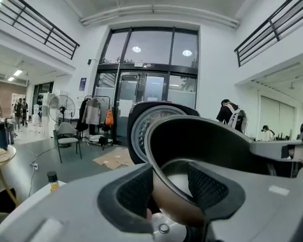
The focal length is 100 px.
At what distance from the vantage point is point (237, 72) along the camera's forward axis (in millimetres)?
1937

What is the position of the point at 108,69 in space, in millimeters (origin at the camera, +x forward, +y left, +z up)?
(2976, 1504, 1732)

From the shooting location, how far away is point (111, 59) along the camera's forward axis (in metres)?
3.02

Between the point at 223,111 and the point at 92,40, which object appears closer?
the point at 223,111

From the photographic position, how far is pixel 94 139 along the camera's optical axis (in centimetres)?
284.1

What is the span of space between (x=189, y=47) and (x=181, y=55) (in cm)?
44.3

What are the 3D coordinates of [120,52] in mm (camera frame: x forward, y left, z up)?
(2948, 1186, 2383)

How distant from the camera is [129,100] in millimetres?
2986

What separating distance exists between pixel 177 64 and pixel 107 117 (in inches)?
103.13

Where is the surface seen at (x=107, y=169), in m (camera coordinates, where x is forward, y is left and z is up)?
(1.747, 0.877, -0.943)

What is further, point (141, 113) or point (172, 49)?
point (172, 49)

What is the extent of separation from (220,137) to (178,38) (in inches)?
151.83

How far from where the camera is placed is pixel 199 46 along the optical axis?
2380mm

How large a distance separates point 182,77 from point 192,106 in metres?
0.95

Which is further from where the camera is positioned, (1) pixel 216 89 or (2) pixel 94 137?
(2) pixel 94 137

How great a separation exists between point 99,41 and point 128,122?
4.16 metres

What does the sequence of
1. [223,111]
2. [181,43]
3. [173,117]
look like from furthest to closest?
[181,43] → [223,111] → [173,117]

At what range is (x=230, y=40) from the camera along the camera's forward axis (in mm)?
1963

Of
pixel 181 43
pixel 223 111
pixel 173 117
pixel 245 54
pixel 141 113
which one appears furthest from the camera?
pixel 181 43

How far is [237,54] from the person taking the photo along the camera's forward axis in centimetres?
191.0

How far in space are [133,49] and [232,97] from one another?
361.8 centimetres

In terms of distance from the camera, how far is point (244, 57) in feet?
5.51

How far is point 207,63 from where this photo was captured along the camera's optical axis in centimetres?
224.3
